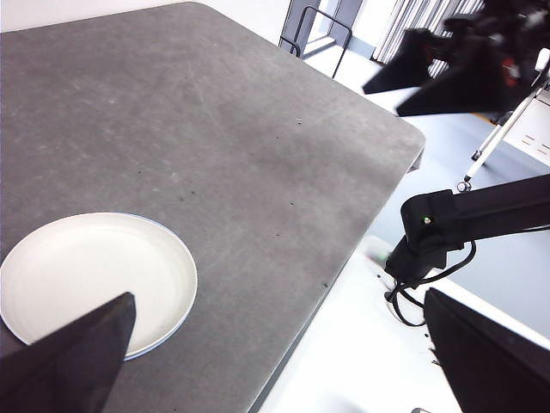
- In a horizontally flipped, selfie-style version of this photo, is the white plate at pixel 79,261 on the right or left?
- Right.
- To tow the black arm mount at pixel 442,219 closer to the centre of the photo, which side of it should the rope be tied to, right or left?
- Left.
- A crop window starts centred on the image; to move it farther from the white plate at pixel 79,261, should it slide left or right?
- Right.
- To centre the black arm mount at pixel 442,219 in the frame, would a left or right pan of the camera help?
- Right.
